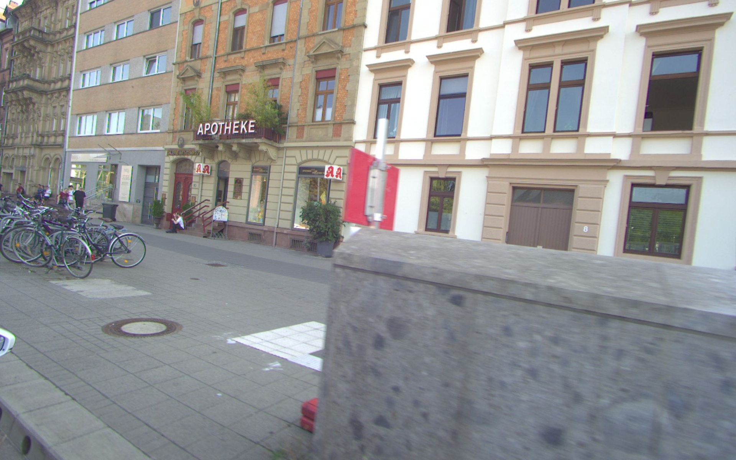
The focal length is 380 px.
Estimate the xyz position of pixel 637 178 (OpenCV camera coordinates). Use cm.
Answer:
(737, -165, 1043)

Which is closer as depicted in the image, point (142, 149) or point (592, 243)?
point (592, 243)

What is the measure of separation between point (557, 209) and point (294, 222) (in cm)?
1036

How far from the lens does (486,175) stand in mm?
12563

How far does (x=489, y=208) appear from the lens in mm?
12256

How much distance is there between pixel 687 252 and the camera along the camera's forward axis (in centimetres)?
986

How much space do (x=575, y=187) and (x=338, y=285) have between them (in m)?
7.55

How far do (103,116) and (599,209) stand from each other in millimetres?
30219

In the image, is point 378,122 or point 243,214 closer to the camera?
point 378,122

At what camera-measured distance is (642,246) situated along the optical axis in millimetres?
10510

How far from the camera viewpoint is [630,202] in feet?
35.1

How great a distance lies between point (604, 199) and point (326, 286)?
323 inches

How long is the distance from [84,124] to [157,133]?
33.2 ft

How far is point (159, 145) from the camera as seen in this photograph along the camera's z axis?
22435mm

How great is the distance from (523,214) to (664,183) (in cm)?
365

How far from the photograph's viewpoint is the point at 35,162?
102ft

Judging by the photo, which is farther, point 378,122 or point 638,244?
point 638,244

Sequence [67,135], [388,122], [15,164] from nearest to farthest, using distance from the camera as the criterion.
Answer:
1. [388,122]
2. [67,135]
3. [15,164]

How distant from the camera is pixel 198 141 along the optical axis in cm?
1869

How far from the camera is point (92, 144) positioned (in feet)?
87.8

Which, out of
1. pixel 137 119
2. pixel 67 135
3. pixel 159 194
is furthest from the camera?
pixel 67 135

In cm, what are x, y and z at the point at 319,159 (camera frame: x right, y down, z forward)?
(-214, -330, 1599)

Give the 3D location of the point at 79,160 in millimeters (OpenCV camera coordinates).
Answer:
(-21199, -5613, 27665)
